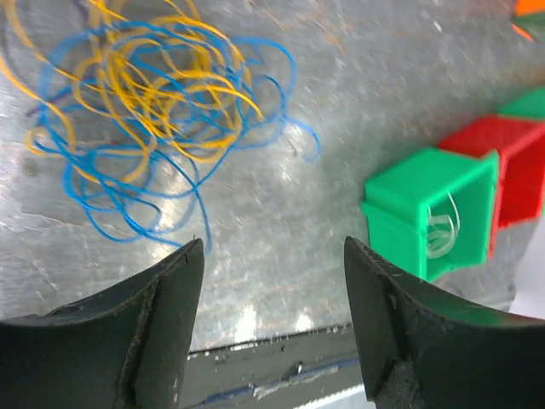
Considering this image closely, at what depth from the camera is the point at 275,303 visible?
34.4 centimetres

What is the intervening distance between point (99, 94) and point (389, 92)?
0.257 metres

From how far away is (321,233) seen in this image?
1.131 feet

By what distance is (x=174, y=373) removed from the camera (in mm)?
105

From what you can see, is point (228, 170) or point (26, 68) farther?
point (228, 170)

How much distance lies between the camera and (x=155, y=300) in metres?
0.089

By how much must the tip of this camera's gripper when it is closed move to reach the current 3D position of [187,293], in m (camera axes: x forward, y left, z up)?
(-0.029, 0.030, -0.012)

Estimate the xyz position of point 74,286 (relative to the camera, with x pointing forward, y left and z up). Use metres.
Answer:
(0.233, 0.143, -0.057)

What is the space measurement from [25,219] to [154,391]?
0.173m

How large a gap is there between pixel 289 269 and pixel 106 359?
0.918 feet

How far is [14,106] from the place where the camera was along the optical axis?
0.183 meters

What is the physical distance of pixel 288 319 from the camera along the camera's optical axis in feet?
1.189

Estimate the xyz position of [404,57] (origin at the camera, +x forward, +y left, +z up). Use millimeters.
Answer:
(323, -124, 144)

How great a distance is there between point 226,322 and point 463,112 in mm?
367

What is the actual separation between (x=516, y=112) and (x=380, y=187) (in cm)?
24.4

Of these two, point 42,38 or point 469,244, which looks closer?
point 42,38

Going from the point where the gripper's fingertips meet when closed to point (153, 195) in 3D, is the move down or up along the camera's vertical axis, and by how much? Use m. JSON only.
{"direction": "up", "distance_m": 0.027}

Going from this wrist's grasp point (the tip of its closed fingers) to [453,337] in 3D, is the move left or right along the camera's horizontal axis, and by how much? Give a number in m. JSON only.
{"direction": "right", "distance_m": 0.033}

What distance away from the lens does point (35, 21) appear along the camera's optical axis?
176 millimetres

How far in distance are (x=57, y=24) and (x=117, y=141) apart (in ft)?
0.227

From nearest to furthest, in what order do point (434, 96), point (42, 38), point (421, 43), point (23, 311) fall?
point (42, 38) → point (23, 311) → point (421, 43) → point (434, 96)

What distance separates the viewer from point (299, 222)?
324 mm

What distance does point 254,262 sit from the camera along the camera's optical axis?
0.311 m

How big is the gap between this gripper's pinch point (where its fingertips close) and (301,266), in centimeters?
20.3

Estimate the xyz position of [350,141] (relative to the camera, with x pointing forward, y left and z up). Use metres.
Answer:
(0.323, -0.070, 0.061)

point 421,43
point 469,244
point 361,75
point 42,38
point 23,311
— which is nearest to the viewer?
point 42,38

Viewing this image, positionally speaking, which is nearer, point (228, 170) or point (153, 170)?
point (153, 170)
